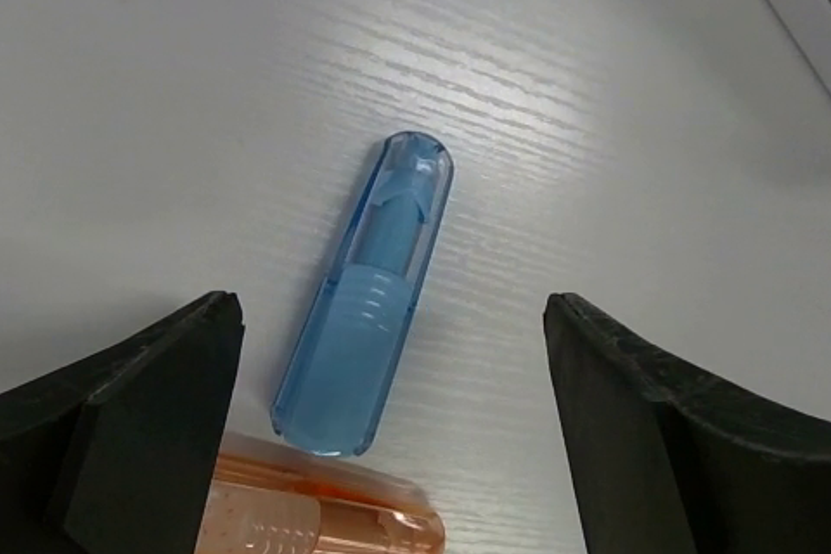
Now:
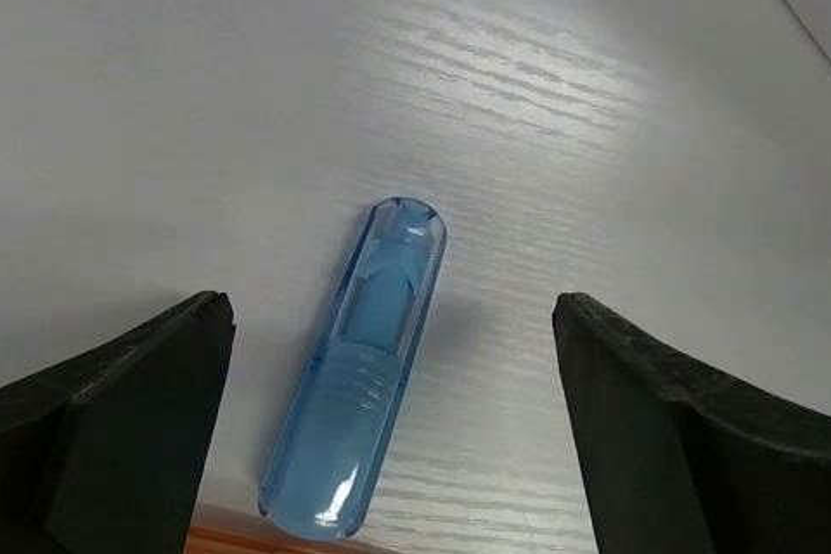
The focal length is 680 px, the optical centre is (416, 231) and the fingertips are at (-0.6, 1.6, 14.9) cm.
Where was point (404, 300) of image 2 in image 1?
[414, 227]
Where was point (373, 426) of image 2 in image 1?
[383, 349]
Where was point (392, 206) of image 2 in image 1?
[403, 139]
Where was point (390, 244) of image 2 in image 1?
[402, 174]
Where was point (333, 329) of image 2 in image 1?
[347, 253]
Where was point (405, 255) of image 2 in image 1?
[416, 183]
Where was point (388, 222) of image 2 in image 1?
[400, 153]
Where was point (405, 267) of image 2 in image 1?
[416, 195]
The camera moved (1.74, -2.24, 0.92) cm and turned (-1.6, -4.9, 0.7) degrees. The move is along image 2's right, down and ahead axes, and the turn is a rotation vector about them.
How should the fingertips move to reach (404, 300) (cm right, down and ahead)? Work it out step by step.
Match in image 1: (414, 227)
Lens distortion: small
Corrected for the turn = (414, 227) rotated by (1.6, 4.9, -0.7) degrees = (472, 208)
Disparity in y = 208 - 300 = -92 px
Pixels from centre = 208 - 231 = -23 px
Depth = (focal length · move down - pixels from centre · move ahead) / disparity = (680 · (-2.24) - (-23) · 0.92) / (-92) = (-1523.2 - (-21.16)) / (-92) = -1502.04 / (-92) = 16.3 cm
Right of the camera = (x - centre x) · depth / focal length = (404 - 416) · 16.3 / 680 = -0.3 cm
Down from the camera = (y - centre y) · depth / focal length = (300 - 231) · 16.3 / 680 = 1.7 cm
Offset = (right, down, depth) - fingertips = (-0.3, 1.7, 16.3) - (-0.6, 1.6, 14.9) = (0.3, 0.1, 1.4) cm
Between the fingers? maybe
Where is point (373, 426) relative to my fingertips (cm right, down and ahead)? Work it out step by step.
Match in image 1: (383, 349)
Lens distortion: small
Corrected for the turn = (383, 349) rotated by (1.6, 4.9, -0.7) degrees = (443, 330)
Disparity in y = 330 - 426 = -96 px
Pixels from centre = 330 - 231 = 99 px
Depth = (focal length · move down - pixels from centre · move ahead) / disparity = (680 · (-2.24) - 99 · 0.92) / (-96) = (-1523.2 - 91.08) / (-96) = -1614.28 / (-96) = 16.8 cm
Right of the camera = (x - centre x) · depth / focal length = (373 - 416) · 16.8 / 680 = -1.1 cm
Down from the camera = (y - centre y) · depth / focal length = (426 - 231) · 16.8 / 680 = 4.8 cm
Offset = (right, down, depth) - fingertips = (-1.1, 4.8, 16.8) - (-0.6, 1.6, 14.9) = (-0.5, 3.2, 1.9) cm
Between the fingers? no
